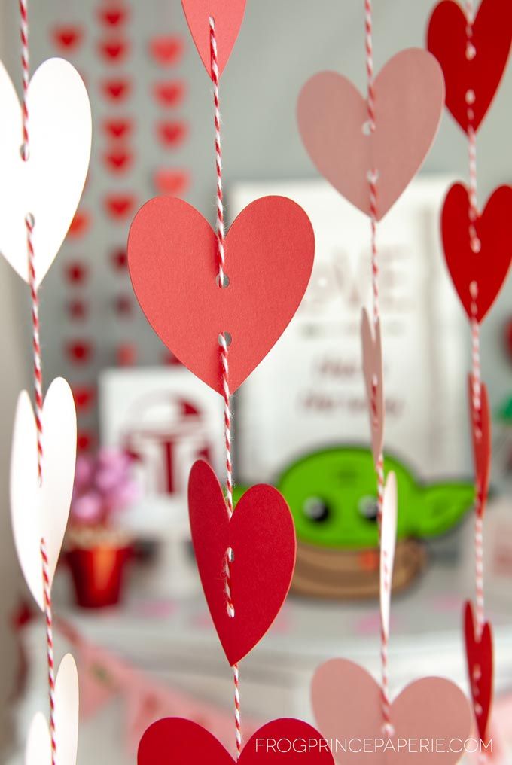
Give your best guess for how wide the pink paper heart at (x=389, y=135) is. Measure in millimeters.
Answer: about 57 millimeters
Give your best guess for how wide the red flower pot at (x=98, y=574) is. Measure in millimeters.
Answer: about 69 millimeters
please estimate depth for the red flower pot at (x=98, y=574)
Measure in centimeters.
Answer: about 136.9 centimeters
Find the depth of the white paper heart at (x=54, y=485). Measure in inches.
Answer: about 16.5 inches
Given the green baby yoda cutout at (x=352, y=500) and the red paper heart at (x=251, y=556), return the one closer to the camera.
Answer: the red paper heart
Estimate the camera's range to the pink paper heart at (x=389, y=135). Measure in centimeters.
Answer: about 45.5 centimeters
